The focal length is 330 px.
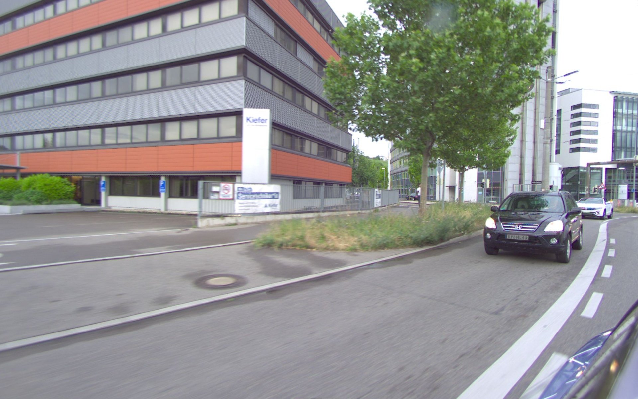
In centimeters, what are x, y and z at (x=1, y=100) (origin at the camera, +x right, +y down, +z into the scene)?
(-3381, -983, 3563)

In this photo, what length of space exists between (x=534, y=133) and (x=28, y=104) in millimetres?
65946

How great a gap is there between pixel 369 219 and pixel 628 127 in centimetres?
8761

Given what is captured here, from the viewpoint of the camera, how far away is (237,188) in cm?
1300

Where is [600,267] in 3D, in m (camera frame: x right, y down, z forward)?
(6.04, 1.46, 6.97)

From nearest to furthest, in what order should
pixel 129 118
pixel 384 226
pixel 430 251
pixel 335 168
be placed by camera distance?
pixel 430 251 → pixel 384 226 → pixel 129 118 → pixel 335 168

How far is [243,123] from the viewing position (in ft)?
47.4

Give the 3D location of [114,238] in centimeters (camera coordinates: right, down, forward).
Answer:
(-546, 113, 899)

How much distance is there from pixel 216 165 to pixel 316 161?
1206 cm

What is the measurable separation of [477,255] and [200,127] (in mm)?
20911

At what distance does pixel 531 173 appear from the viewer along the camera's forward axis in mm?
50328

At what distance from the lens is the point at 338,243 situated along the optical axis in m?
9.00

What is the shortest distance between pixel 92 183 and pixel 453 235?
1281 inches

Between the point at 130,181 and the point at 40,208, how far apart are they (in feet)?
20.9

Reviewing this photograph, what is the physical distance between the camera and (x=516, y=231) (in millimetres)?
7720

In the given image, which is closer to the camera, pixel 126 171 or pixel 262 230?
pixel 262 230

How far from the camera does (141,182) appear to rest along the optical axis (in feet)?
90.8

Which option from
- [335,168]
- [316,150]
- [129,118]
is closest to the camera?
[129,118]

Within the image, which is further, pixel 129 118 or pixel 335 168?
pixel 335 168

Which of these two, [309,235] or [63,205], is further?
[63,205]

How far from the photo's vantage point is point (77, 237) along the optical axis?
8.98 metres

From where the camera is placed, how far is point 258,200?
13773mm

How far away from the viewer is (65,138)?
122ft
